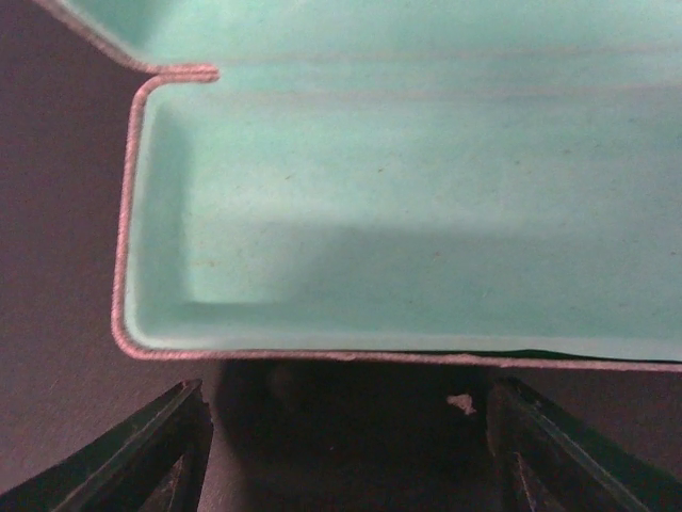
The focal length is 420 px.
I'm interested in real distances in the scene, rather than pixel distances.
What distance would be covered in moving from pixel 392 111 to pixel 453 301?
5.1 centimetres

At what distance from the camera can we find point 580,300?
0.321ft

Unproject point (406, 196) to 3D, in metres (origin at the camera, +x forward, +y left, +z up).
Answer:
(0.106, -0.018, 0.015)

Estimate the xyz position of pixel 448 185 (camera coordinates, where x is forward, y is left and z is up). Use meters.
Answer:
(0.105, -0.028, 0.018)

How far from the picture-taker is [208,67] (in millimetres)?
97

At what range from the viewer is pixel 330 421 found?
10.0cm

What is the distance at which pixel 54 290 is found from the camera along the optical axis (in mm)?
112

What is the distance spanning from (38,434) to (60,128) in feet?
0.28

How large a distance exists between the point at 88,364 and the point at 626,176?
0.14 meters

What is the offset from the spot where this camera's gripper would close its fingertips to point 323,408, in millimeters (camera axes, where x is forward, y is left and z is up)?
(5, 6, -3)

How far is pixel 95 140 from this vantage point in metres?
0.12

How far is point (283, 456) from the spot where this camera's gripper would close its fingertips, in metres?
0.02

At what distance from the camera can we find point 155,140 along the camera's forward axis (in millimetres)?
100

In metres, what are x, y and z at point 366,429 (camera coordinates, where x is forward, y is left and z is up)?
(0.099, -0.007, -0.041)

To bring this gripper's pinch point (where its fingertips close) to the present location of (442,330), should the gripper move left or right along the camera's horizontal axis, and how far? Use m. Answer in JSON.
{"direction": "right", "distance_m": 0.023}

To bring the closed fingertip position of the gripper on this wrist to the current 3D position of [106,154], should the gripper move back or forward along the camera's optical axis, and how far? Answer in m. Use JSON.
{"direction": "forward", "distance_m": 0.021}

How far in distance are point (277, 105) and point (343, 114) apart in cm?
1.8

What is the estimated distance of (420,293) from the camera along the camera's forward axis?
10.2 cm

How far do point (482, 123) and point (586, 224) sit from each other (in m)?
0.04

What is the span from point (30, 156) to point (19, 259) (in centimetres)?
3.0

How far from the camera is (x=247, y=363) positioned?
10.4cm

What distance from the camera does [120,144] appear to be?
0.12 meters
